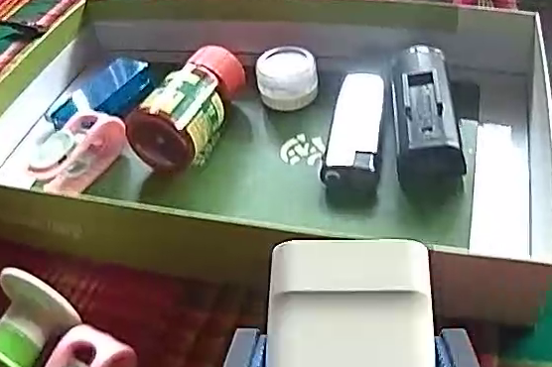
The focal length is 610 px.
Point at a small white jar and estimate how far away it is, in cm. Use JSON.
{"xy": [288, 77], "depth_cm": 26.9}
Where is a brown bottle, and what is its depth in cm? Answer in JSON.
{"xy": [189, 115], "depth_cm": 23.7}
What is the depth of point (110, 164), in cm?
25.7
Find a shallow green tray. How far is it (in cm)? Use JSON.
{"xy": [247, 239], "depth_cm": 18.9}
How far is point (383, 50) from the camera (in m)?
0.296
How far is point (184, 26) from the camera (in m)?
0.311
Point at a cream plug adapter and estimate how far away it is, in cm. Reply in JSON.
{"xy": [349, 341], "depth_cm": 11.2}
